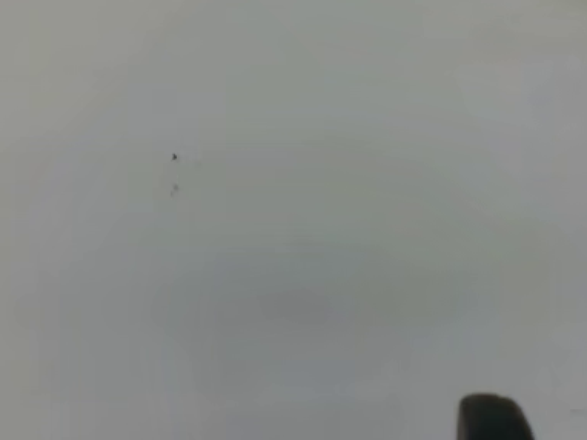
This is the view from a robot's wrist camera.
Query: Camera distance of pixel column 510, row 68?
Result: That's 575 mm.
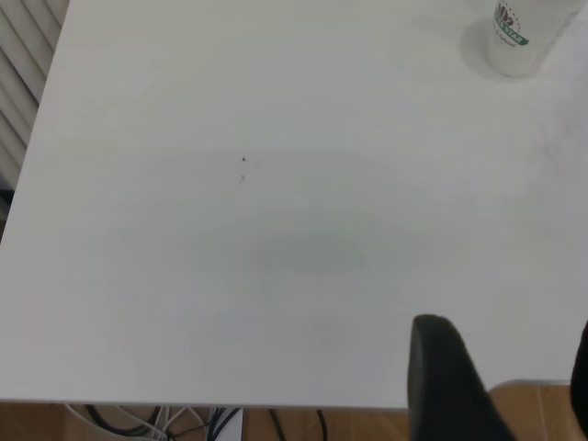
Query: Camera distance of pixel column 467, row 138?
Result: That's 566 mm.
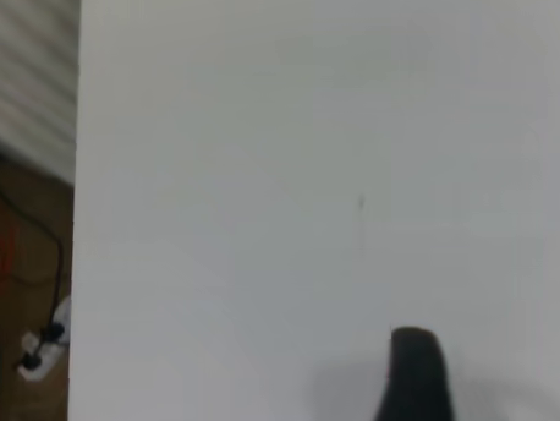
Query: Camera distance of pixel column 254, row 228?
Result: That's 547 mm.
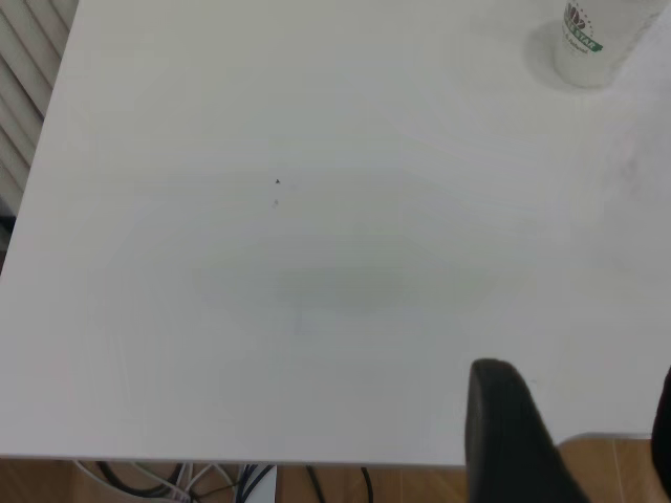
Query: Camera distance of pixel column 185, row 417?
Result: That's 484 mm.
